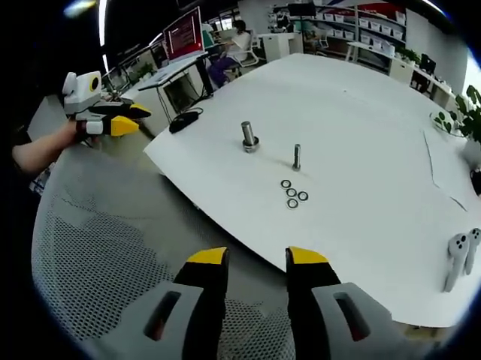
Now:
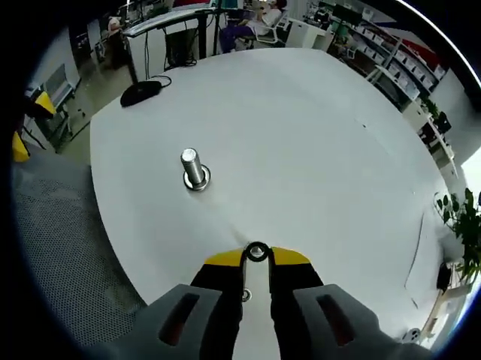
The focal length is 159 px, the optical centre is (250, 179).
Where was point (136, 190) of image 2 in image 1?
[210, 167]
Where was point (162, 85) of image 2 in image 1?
[198, 113]
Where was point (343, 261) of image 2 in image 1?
[362, 165]
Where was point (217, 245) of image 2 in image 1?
[276, 173]
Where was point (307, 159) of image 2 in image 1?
[311, 120]
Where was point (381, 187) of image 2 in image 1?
[372, 121]
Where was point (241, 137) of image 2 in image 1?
[267, 122]
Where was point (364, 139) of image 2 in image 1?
[348, 98]
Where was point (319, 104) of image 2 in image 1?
[307, 91]
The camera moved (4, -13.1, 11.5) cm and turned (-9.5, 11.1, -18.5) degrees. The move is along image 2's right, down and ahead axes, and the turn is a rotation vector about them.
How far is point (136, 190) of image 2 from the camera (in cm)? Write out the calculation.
Match in image 1: (210, 167)
Lens distortion: too large to triangulate
Depth by eye ≈ 18.7 cm
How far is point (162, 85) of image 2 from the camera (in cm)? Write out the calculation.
Match in image 1: (198, 113)
Lens distortion: too large to triangulate
Depth by eye ≈ 29.3 cm
